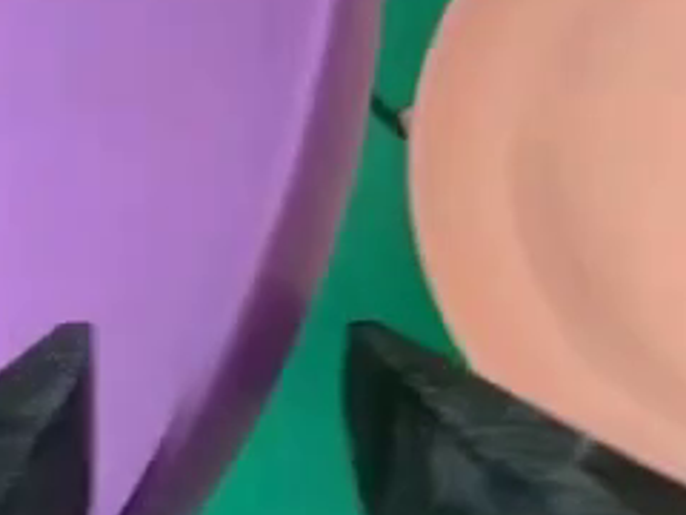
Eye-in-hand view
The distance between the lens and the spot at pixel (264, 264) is 98 mm.
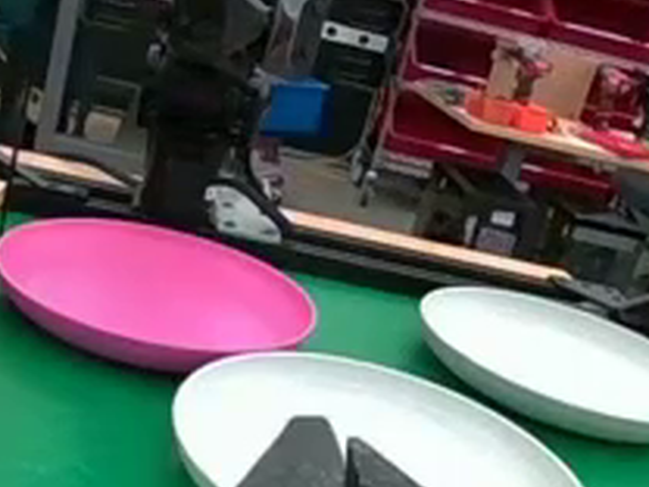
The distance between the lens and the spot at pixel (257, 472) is 89 mm.
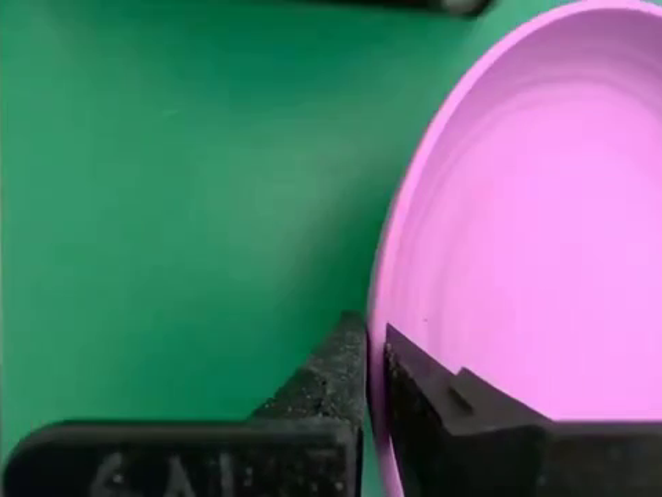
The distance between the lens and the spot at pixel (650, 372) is 161 mm.
